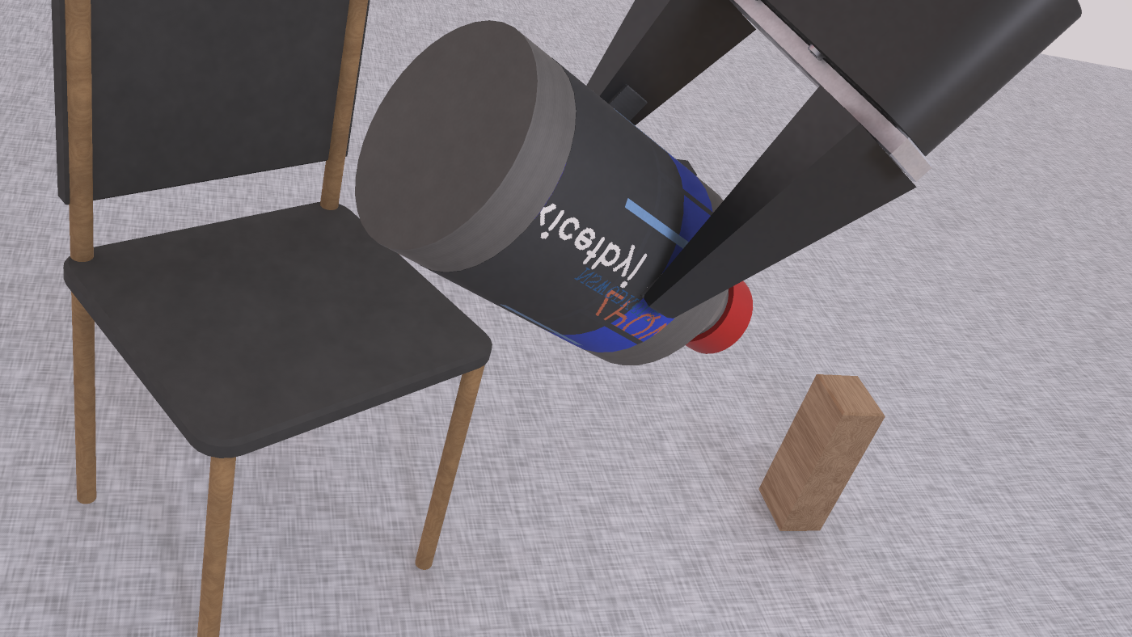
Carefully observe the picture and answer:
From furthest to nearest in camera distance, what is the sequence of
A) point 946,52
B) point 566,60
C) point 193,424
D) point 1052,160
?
1. point 1052,160
2. point 566,60
3. point 193,424
4. point 946,52

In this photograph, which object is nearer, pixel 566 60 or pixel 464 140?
pixel 464 140

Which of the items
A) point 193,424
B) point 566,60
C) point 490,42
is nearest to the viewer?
point 490,42

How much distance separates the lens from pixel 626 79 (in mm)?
320

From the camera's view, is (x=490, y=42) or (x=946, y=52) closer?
(x=946, y=52)

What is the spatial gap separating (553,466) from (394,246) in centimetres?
170.8

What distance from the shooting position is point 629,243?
27.6 cm

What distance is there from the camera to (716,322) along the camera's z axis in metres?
0.344

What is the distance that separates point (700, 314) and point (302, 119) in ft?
4.187

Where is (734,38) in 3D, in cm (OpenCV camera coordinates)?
(5.3, -8.9, 32.6)

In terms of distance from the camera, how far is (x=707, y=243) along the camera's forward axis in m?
0.273

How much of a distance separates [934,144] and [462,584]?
4.952 feet

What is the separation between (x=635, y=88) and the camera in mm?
324

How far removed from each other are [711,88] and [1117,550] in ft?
7.131

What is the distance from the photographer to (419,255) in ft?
0.853

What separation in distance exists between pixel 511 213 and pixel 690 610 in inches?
62.88

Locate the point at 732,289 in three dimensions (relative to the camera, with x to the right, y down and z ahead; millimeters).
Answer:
(56, -10, 345)

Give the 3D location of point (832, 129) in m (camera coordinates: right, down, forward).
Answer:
(0.065, -0.046, 0.252)

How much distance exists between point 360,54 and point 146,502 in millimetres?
785

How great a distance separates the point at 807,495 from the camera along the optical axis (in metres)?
1.901

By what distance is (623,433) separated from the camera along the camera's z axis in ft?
6.797

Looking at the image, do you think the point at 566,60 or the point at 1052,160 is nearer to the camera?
the point at 566,60

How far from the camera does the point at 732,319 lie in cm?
34.5
